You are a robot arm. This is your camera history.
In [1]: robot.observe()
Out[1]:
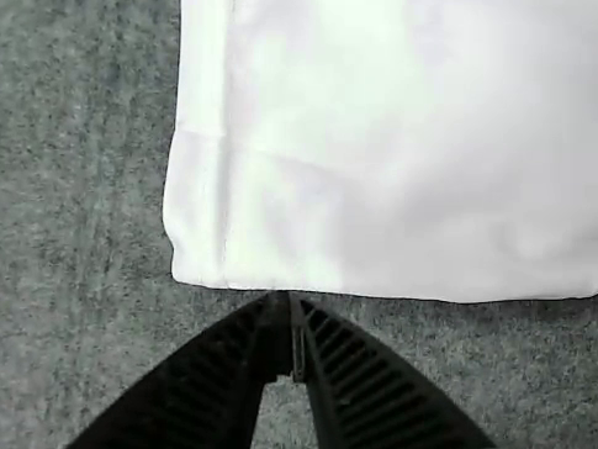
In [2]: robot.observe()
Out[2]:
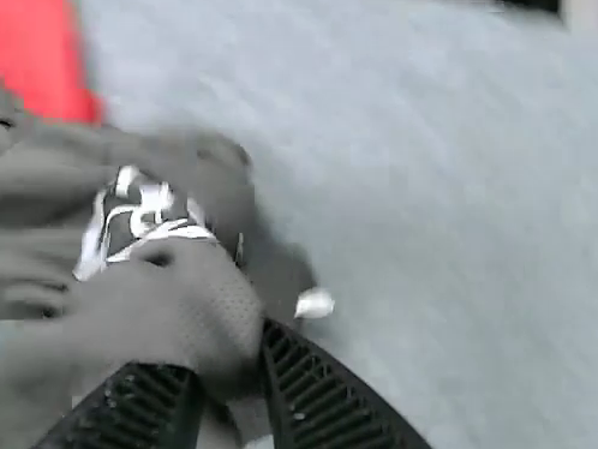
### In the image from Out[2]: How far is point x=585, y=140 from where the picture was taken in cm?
36.9 centimeters.

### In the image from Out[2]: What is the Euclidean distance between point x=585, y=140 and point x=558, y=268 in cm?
9.0 centimeters.

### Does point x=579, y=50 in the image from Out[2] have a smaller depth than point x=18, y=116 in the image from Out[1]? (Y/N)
N.

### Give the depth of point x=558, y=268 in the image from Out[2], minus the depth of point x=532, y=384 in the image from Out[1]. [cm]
14.2 centimeters.

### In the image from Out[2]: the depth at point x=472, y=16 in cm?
39.1 centimeters.

